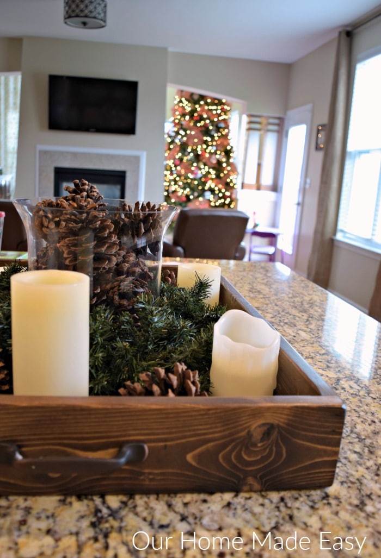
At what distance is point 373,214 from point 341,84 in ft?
4.65

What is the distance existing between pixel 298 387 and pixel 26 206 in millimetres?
449

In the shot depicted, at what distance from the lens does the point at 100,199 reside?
30.8 inches

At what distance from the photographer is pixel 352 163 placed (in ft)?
15.8

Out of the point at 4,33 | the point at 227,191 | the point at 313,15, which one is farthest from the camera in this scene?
the point at 227,191

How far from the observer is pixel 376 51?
427 centimetres

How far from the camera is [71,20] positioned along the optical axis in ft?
14.4

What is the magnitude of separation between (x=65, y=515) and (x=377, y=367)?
2.08 ft

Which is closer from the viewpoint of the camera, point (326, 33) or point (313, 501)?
point (313, 501)

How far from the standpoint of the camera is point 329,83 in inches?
206

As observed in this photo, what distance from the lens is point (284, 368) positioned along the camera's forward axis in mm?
618

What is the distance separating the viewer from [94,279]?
26.8 inches

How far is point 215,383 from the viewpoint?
60 centimetres

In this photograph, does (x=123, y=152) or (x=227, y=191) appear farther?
(x=227, y=191)

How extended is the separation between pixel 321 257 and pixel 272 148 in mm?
2363

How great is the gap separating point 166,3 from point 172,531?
4.84m

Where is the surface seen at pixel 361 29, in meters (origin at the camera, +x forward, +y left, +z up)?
(4.58, -1.64, 2.41)

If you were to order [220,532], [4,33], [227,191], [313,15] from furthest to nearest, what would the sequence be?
[227,191] > [4,33] > [313,15] > [220,532]

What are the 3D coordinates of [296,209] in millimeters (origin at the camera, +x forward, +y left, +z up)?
(6020, -1346, 874)

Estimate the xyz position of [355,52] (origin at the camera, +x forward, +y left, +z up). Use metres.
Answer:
(4.70, -1.62, 2.23)

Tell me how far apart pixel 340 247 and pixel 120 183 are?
10.0ft

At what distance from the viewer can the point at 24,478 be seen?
1.49ft
